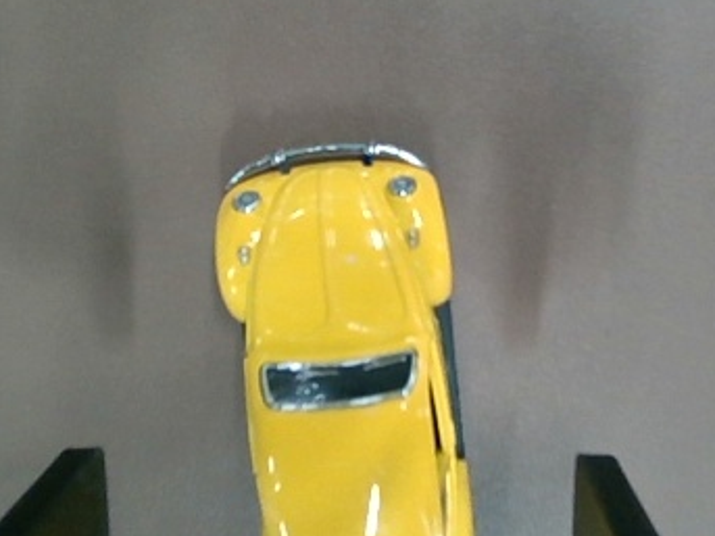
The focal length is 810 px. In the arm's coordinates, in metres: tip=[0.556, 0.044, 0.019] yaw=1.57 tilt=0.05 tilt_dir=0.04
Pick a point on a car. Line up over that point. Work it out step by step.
Car: pixel (334, 249)
Spot straight below the gripper: (348, 472)
Offset right in the image ~ -0.002 m
Offset up in the image ~ 0.047 m
Image right, in the arm's axes = (cos(yaw), sin(yaw)) = (cos(1.57), sin(1.57)) = (0.001, 1.000)
Image up, in the arm's axes = (-sin(yaw), cos(yaw)) = (-1.000, 0.001)
Move = offset right * image right + offset up * image up = -0.002 * (0.001, 1.000) + 0.047 * (-1.000, 0.001) = (-0.047, -0.002) m
New position = tip + move = (0.556, 0.044) + (-0.047, -0.002) = (0.509, 0.042) m
Length of the move = sqrt((-0.047)**2 + (-0.002)**2) = 0.047 m
Lined up already (within 0.02 m)? 0.047 >= 0.02, so no
